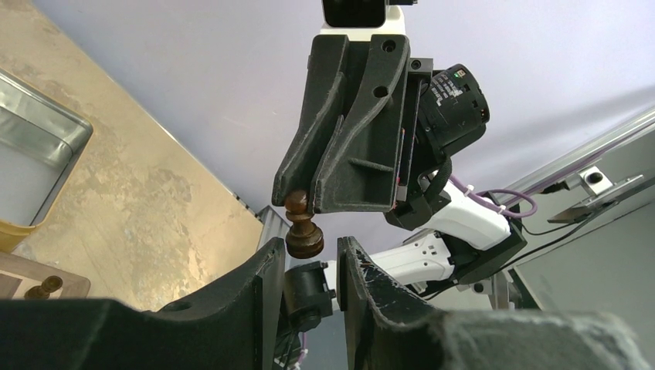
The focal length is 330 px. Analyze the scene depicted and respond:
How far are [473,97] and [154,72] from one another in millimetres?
599

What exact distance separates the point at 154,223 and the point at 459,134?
440 mm

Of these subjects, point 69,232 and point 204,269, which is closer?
point 69,232

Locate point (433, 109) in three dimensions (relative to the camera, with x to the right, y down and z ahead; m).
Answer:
(0.080, -0.062, 0.262)

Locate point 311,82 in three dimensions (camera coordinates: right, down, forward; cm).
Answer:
(-1.1, -5.9, 18.4)

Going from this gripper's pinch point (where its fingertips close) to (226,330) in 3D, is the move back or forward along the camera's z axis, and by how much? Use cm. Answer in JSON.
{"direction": "back", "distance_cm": 8.7}

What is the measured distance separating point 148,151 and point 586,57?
0.80 metres

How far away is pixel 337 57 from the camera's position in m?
0.19

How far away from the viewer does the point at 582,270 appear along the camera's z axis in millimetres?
2498

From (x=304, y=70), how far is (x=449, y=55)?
267 millimetres

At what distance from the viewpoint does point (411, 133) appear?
8.11 inches

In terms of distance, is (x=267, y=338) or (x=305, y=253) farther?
(x=305, y=253)

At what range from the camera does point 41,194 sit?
37.5 centimetres

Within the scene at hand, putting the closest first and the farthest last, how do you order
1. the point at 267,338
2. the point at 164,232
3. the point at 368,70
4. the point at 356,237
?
the point at 267,338 < the point at 368,70 < the point at 164,232 < the point at 356,237

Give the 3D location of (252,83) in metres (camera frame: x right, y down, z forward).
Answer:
(-0.154, -0.202, 0.637)

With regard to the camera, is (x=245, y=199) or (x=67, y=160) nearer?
(x=67, y=160)

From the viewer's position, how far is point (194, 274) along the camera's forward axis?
1.646 ft

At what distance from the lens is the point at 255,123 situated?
2.227 ft

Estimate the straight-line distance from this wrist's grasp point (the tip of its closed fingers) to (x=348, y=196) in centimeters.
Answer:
2.8

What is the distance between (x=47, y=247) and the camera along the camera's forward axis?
0.35 meters

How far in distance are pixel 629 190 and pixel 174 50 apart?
2.878 ft

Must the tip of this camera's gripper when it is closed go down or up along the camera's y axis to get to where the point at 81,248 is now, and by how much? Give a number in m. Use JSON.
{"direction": "down", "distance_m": 0.046}

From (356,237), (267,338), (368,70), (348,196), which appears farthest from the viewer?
(356,237)

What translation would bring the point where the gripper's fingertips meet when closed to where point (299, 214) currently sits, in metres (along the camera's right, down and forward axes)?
(-0.005, -0.015, -0.020)

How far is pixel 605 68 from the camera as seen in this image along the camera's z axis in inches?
23.98

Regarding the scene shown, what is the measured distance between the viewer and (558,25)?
569mm

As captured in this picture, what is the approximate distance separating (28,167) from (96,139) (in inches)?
4.48
